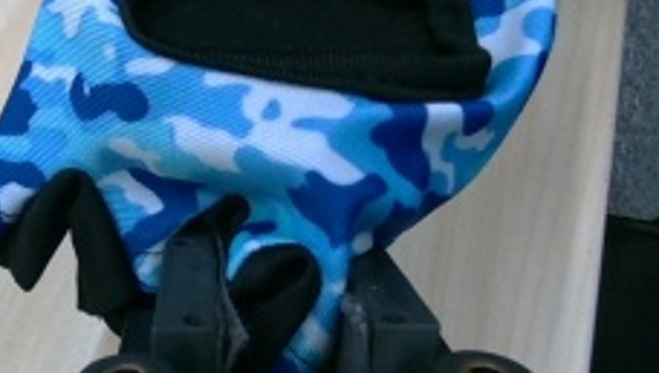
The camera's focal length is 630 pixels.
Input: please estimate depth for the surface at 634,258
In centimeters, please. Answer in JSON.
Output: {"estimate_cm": 28.7}
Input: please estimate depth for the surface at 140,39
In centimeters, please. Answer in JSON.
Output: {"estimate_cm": 8.3}
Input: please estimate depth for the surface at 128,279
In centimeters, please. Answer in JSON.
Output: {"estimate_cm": 9.2}
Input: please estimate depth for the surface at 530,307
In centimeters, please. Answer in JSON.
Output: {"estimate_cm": 15.7}
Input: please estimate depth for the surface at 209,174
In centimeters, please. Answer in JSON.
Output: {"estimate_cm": 8.6}
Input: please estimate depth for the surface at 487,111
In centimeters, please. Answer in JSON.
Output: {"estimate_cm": 8.2}
